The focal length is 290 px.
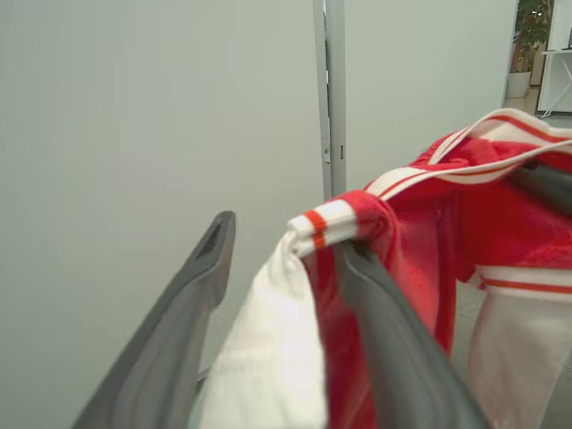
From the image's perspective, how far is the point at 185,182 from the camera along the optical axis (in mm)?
525

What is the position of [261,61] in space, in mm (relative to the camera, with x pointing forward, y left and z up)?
(548, 46, 289)

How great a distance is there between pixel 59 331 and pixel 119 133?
1.144 feet

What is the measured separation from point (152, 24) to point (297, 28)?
278mm

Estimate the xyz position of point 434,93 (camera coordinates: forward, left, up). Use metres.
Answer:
(0.882, -0.444, 0.364)

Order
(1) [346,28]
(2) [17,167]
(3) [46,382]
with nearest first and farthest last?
(2) [17,167] < (3) [46,382] < (1) [346,28]

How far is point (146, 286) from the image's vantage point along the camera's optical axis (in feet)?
1.731

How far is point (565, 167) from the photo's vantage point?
0.147 metres

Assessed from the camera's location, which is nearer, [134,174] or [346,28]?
[134,174]

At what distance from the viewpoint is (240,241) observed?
2.044 ft

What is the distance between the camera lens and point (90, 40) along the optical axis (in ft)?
1.261

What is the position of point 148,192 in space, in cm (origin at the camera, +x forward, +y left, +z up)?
(49.0, 23.7, 3.8)

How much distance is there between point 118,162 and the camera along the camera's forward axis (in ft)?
1.477

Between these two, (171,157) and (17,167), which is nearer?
(17,167)

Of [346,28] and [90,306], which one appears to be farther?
[346,28]

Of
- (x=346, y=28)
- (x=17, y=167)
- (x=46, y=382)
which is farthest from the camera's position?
(x=346, y=28)

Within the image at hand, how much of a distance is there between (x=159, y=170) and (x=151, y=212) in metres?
0.076

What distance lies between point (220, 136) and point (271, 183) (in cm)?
15.3

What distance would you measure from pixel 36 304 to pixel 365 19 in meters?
0.848

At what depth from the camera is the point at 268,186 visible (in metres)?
0.635

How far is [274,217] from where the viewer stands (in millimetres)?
666

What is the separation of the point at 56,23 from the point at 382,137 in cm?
71.9

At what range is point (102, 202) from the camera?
1.476ft
